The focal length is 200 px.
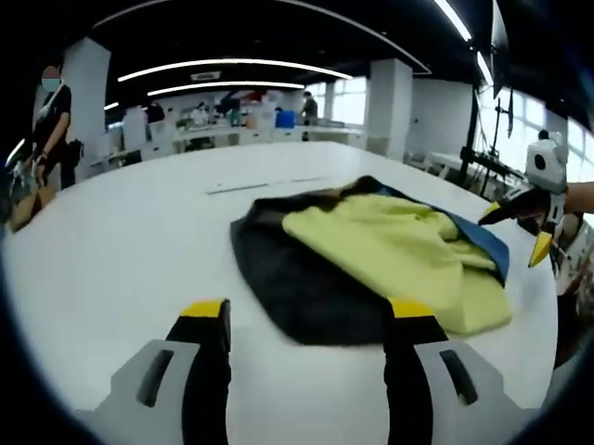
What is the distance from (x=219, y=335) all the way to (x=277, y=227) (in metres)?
0.168

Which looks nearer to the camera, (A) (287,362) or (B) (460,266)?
(A) (287,362)

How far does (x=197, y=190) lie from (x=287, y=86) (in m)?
6.323

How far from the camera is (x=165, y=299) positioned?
137 mm

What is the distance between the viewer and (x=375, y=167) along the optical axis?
2.001 feet

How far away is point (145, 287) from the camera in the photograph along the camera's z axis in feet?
0.470

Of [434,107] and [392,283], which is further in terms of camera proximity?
[434,107]

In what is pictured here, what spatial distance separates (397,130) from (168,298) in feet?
14.093

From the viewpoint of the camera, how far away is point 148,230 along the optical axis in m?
0.229

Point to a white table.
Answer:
[121,242]

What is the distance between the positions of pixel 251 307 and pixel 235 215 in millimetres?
164

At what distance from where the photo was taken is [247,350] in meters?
0.110

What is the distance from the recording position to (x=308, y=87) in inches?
213.16

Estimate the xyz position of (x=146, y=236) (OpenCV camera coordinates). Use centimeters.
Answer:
(-23.0, 2.6, 21.6)

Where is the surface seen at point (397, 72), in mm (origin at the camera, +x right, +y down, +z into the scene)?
(1866, -2953, 2851)

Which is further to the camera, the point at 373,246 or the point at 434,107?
the point at 434,107

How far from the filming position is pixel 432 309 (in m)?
0.119

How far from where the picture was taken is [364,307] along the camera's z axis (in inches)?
5.52

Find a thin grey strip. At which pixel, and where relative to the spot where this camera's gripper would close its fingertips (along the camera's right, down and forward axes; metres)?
(264,184), offset (-0.080, -0.119, 0.271)
